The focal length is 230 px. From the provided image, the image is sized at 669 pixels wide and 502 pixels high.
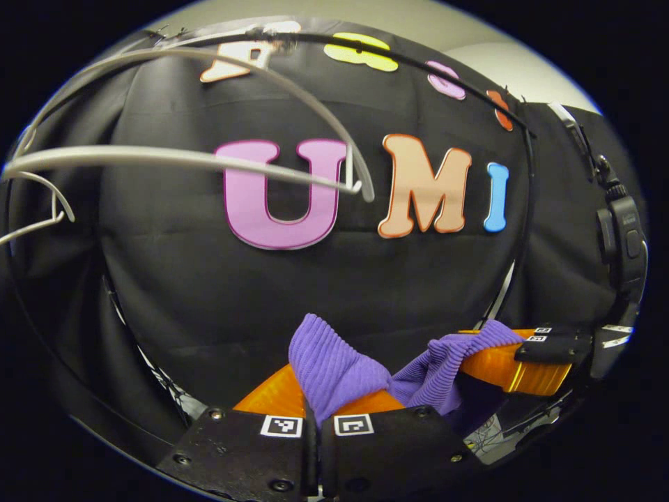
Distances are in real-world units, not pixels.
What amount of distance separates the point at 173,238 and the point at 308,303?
0.390 metres

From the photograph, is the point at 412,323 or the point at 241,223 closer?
the point at 241,223

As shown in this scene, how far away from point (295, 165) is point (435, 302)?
0.638 metres

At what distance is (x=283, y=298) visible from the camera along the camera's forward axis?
55.1 cm

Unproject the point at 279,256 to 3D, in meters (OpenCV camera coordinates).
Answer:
(-0.131, 0.014, 0.515)

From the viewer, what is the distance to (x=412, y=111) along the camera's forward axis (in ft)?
1.479

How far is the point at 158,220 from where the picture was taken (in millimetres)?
385

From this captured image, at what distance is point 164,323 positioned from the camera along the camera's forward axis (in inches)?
17.33

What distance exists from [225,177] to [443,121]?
0.607m

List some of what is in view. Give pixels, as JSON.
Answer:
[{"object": "white hanger", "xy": [178, 159]}, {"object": "purple garment", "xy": [334, 366]}]

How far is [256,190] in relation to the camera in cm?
45.1

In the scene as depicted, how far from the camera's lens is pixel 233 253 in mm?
479

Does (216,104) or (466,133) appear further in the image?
(466,133)

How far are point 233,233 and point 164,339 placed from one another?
41.1cm

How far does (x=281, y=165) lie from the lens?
0.448m

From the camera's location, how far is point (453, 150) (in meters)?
0.495

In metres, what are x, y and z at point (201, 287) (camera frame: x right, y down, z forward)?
(-0.324, 0.101, 0.466)

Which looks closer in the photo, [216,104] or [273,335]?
[216,104]
